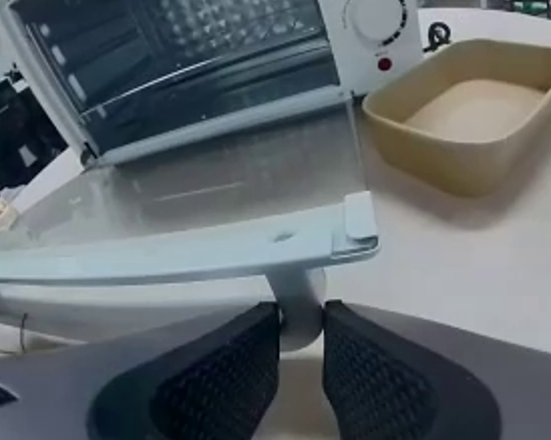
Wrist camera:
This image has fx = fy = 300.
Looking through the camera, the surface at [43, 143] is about 82.7 inches away.
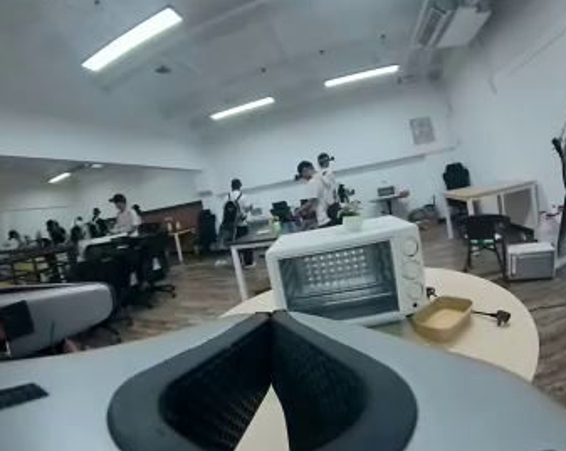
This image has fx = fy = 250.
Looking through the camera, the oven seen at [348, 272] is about 36.4 inches away.
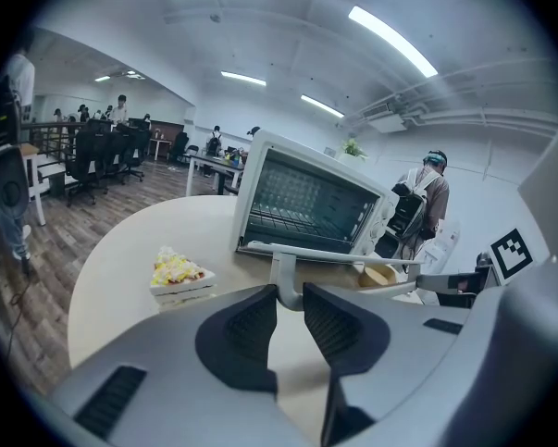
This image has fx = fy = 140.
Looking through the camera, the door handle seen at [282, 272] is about 4.3 inches away.
